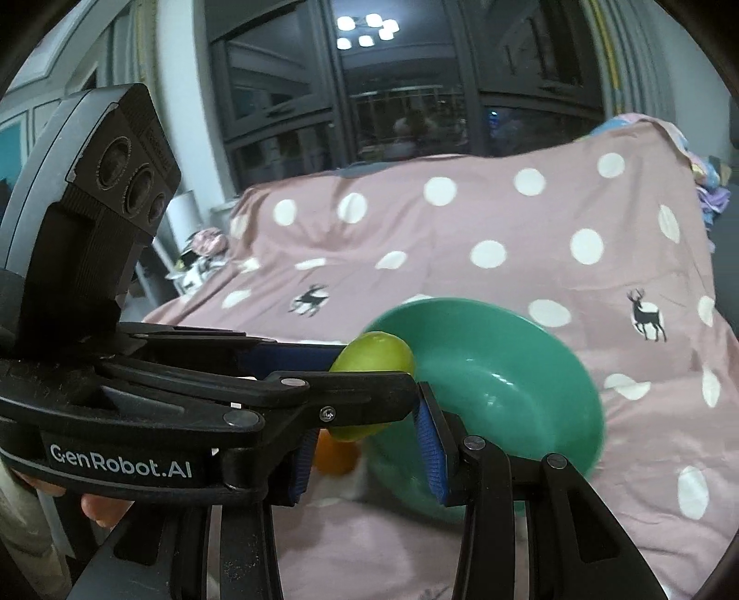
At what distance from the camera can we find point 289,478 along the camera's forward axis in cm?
7.0

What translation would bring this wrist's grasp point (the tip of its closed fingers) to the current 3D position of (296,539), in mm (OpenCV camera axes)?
(-54, 130, 30)

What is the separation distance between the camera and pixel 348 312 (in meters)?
0.462

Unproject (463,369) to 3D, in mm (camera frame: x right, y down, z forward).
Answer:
(96, 54, 269)

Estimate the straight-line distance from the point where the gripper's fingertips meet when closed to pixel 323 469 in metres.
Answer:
0.141

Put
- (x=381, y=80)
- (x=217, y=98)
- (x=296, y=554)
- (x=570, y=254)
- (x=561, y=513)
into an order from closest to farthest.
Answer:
1. (x=561, y=513)
2. (x=296, y=554)
3. (x=570, y=254)
4. (x=381, y=80)
5. (x=217, y=98)

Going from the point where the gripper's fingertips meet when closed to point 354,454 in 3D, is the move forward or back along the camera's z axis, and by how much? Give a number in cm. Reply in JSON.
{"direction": "forward", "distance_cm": 9.5}

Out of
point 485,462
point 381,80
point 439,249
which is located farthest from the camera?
point 381,80

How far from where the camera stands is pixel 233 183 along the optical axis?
52.50 inches

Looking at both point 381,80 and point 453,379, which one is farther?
point 381,80

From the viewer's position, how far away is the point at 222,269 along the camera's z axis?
2.224 feet

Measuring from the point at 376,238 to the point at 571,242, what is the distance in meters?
0.421

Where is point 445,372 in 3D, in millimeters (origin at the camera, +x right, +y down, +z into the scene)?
(78, 56, 270)

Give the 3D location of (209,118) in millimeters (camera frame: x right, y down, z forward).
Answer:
(-821, -1029, 1047)

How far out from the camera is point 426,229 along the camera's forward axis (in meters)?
0.581

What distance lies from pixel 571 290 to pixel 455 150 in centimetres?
97.0

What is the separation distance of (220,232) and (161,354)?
928 millimetres

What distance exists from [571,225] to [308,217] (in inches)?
23.39

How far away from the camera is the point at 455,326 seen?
0.888ft

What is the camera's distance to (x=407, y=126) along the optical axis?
107.2 centimetres

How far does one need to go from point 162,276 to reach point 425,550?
1649 millimetres

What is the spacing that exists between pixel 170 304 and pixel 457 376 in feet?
2.104

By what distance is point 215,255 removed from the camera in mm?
801

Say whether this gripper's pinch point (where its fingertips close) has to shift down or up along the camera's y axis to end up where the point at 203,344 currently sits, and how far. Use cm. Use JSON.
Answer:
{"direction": "up", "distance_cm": 2.4}

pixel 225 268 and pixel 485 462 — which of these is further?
pixel 225 268

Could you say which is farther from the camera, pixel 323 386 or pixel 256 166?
pixel 256 166

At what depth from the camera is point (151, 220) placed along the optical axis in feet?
0.325
